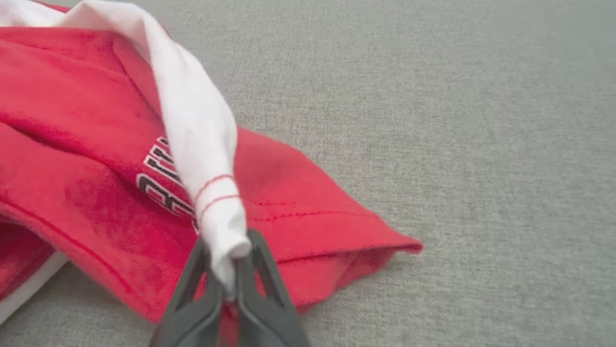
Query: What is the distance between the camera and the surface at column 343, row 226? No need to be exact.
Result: 13 cm
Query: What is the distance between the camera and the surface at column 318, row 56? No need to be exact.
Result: 24 cm
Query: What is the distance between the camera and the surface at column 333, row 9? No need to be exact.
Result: 29 cm
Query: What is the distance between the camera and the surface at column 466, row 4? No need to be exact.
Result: 30 cm
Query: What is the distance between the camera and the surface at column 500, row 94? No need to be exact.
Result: 21 cm
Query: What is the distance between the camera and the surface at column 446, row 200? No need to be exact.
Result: 16 cm
